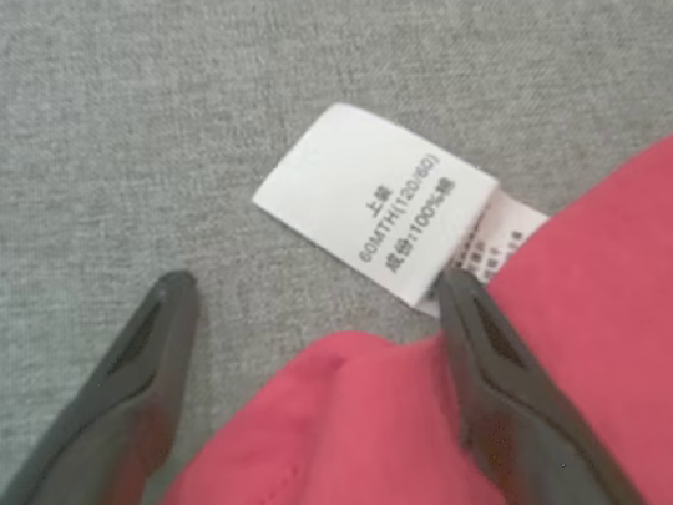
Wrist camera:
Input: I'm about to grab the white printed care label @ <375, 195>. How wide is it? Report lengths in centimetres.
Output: roughly 2.6 centimeters
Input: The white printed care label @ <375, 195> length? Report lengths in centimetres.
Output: roughly 4.1 centimeters
